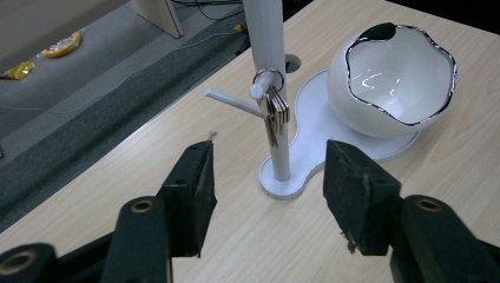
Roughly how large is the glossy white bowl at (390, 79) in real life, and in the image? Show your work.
Actual span ≈ 13.6 cm
Edge pixels: (351, 127), (429, 37)
Span in pixels = sqrt((429 - 351)^2 + (127 - 37)^2) = 119 px
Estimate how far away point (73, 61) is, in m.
1.728
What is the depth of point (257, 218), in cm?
31.0
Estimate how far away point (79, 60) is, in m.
1.729
